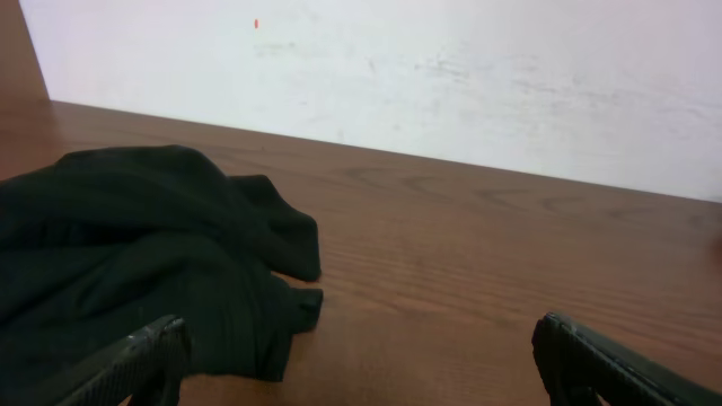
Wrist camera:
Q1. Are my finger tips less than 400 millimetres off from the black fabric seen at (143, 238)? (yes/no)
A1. Yes.

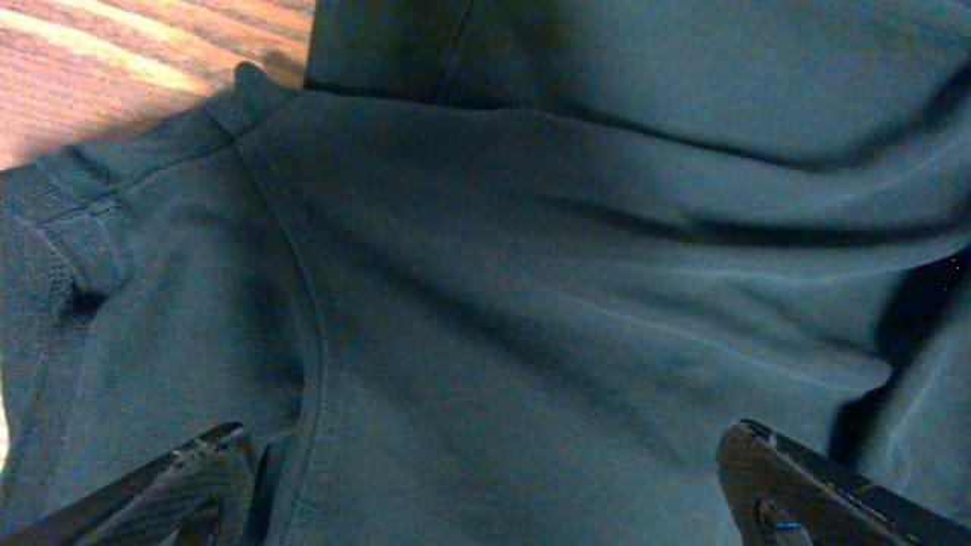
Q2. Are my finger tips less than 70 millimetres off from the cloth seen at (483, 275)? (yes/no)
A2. No.

